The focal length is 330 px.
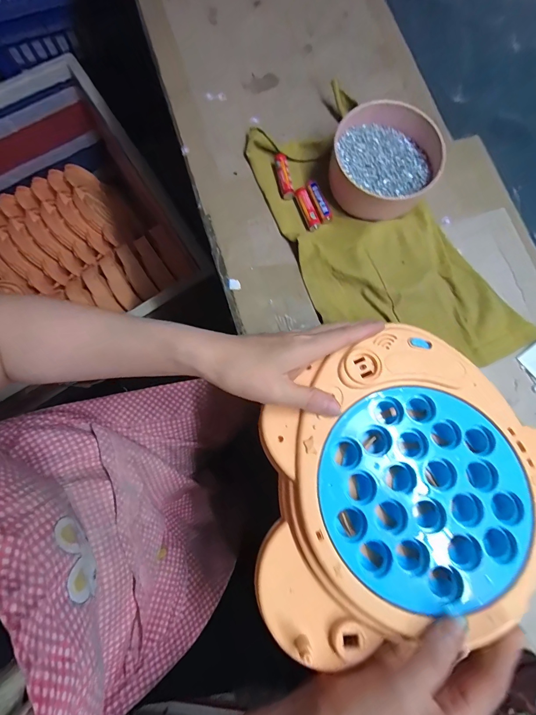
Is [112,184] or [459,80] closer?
[459,80]

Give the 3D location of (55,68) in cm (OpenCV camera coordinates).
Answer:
(-46.7, -63.6, 72.4)

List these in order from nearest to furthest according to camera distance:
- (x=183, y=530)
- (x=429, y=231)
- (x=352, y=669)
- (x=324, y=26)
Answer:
1. (x=352, y=669)
2. (x=429, y=231)
3. (x=324, y=26)
4. (x=183, y=530)

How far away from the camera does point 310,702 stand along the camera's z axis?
0.783 ft

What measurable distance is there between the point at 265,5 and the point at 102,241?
2.154 feet

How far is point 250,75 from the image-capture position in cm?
40.2

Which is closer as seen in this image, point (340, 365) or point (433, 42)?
point (340, 365)

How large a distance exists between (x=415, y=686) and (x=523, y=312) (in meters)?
0.353

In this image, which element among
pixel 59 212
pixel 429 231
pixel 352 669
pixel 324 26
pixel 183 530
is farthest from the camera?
pixel 59 212

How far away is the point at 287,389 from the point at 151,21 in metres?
0.479

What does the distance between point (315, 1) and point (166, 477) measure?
25.35 inches

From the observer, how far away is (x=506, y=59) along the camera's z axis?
0.428 meters

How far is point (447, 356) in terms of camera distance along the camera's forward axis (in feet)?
0.977

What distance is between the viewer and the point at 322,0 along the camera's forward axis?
1.339 ft

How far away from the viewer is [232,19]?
0.415 metres

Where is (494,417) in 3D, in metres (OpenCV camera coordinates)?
(0.195, 0.052, 0.283)

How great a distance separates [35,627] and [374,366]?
0.963 feet

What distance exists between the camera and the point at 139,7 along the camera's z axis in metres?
0.398

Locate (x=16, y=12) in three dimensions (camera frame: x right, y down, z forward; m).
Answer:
(-0.583, -0.799, 0.761)

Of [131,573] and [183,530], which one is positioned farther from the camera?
[183,530]

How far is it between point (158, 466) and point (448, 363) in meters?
0.369

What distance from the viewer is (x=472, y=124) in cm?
40.7

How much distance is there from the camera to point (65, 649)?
8.12 inches
